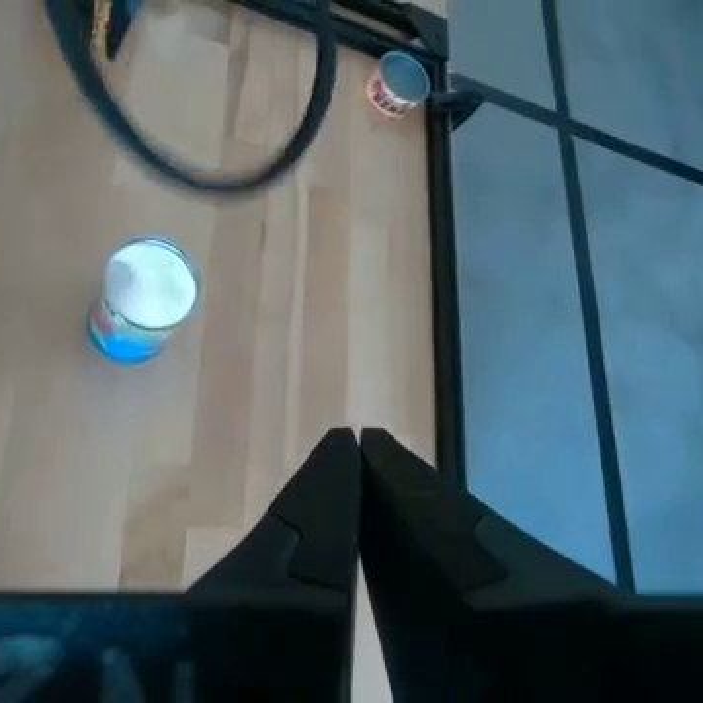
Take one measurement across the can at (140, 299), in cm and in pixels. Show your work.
Actual span: about 6.1 cm
Edges: (104, 271), (175, 327)
Span in pixels = sqrt((175 - 104)^2 + (327 - 271)^2) = 90 px
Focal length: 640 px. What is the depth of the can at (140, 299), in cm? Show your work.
Depth = focal length * actual span / span in pixels = 640 * 6.1 / 90 = 43.4 cm
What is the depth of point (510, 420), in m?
1.779
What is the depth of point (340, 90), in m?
0.698
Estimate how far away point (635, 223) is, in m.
2.290
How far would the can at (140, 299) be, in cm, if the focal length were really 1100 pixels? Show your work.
Depth = focal length * actual span / span in pixels = 1100 * 6.1 / 90 = 74.6 cm
